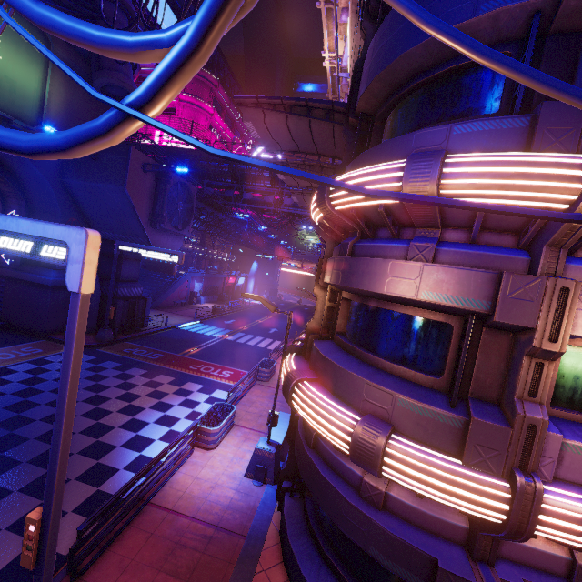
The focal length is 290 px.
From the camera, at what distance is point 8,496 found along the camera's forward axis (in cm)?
795

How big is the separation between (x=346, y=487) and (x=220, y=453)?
21.7 feet

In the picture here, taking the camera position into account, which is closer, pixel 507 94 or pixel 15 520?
pixel 507 94

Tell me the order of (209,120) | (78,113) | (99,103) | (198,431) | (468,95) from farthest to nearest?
(209,120)
(99,103)
(78,113)
(198,431)
(468,95)

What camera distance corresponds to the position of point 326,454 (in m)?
6.64

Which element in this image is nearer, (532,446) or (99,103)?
(532,446)

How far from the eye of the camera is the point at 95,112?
2106cm

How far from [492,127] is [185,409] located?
14968 millimetres

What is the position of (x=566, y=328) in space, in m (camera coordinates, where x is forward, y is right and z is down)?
(4.07, 3.86, 0.53)

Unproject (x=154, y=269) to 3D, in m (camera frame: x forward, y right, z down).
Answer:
(20.06, -9.44, -1.47)

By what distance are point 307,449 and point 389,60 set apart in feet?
29.1

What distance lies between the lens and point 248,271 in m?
70.8

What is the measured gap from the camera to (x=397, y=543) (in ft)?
16.4

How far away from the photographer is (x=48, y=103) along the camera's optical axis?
707 inches

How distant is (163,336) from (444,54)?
84.3 ft

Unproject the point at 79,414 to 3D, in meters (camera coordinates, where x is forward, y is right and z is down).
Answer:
(12.14, -8.82, 5.14)

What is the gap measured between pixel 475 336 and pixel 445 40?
4598 mm

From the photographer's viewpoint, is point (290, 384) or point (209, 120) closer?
point (290, 384)

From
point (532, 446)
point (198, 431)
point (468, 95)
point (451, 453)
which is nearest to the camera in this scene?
point (532, 446)

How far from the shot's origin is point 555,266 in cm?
446

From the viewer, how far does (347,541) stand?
252 inches

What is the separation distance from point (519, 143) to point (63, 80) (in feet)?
83.5

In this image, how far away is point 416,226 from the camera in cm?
554
